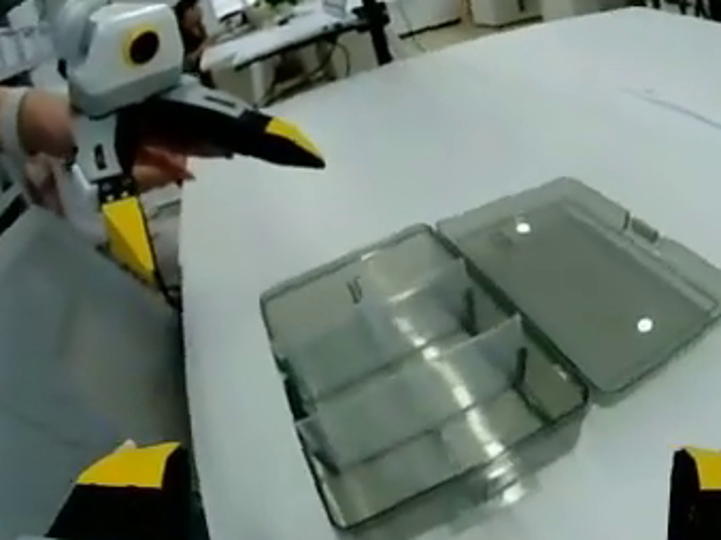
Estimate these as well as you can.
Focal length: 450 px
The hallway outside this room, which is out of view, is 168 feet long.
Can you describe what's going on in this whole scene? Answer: An open, see-through plastic case with dividers sits empty on a white table. At the upper left, a person's hand is near a grey and black gripper with yellow tips, and there are desks and other furniture in the background. More black and yellow fingertips show at the bottom corners of the view.
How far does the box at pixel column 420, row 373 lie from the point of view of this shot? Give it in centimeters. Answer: Somewhere near 19.5 cm.
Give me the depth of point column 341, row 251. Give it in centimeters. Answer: 36.5 cm or so.
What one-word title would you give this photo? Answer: Workspace
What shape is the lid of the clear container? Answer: The lid is a flat rectangle with rounded corners.
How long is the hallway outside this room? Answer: The hallway is 168 feet long.
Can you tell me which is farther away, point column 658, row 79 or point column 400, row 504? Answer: Point column 658, row 79 is the more distant one.
